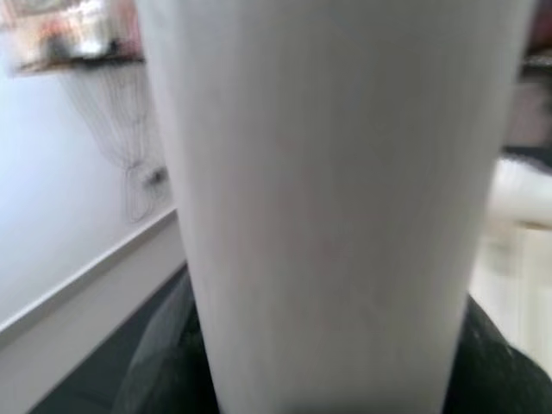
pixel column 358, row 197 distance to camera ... 4.9 centimetres.
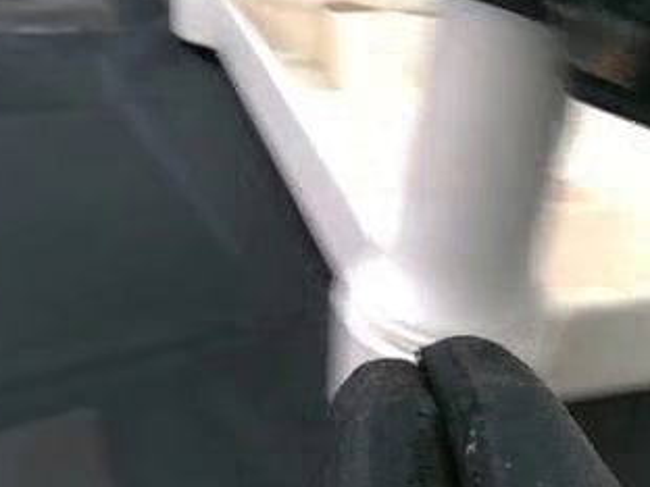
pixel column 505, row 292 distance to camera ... 18.5 centimetres.
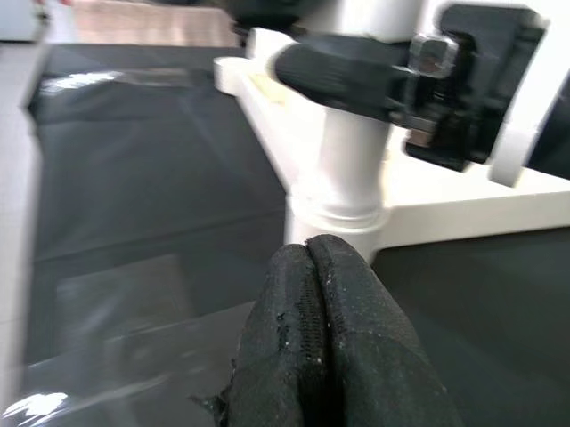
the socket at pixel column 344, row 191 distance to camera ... 17.3 centimetres.
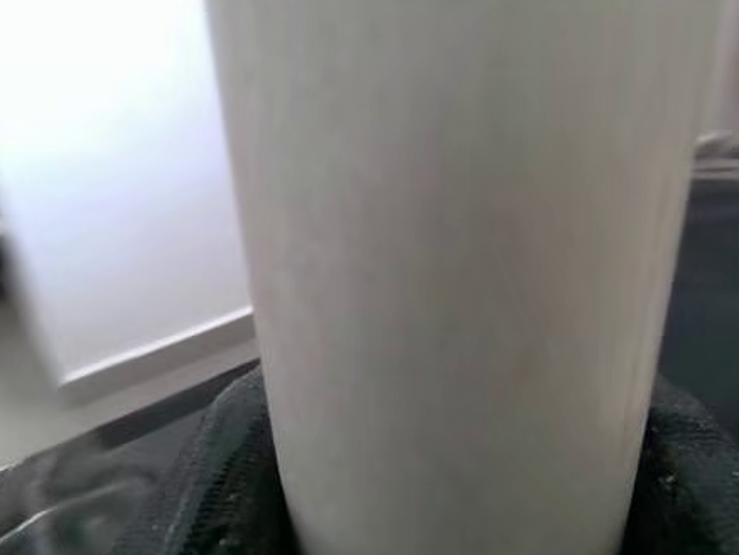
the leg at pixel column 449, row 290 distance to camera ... 5.0 centimetres.
